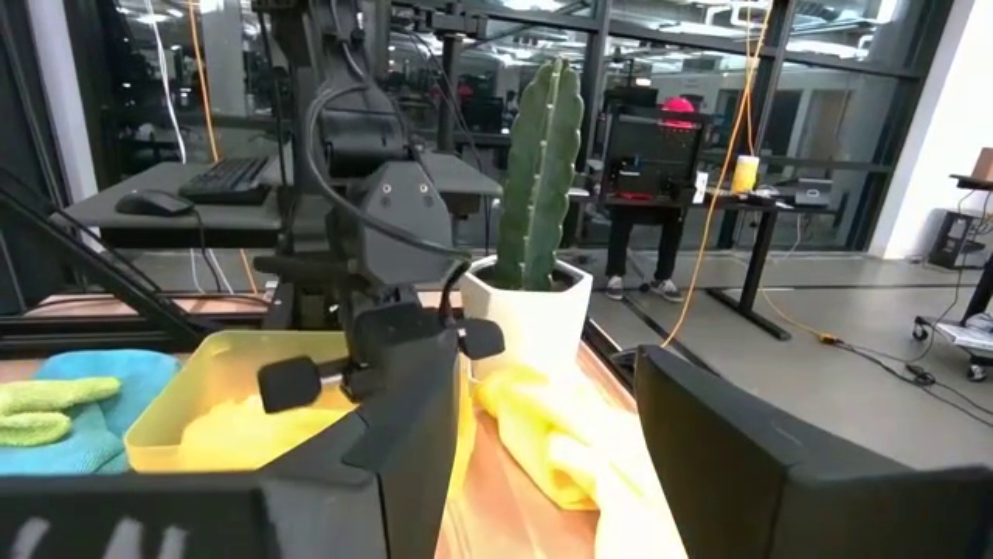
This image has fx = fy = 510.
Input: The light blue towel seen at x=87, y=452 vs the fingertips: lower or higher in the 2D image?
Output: Lower
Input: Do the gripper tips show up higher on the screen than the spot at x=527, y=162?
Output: No
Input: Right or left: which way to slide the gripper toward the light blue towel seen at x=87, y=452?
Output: Left
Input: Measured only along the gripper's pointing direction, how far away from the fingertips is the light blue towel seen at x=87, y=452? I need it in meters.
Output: Roughly 0.217 meters
